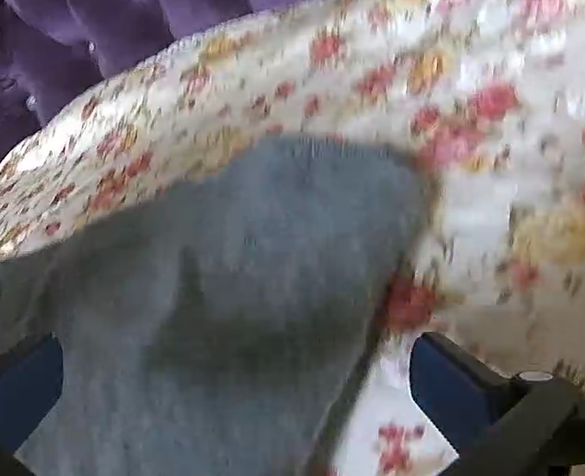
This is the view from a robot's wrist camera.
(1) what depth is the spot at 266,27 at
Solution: 0.425 metres
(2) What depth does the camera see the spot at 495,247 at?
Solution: 0.191 metres
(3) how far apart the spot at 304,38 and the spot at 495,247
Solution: 0.221 metres
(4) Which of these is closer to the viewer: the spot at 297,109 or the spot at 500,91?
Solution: The spot at 500,91
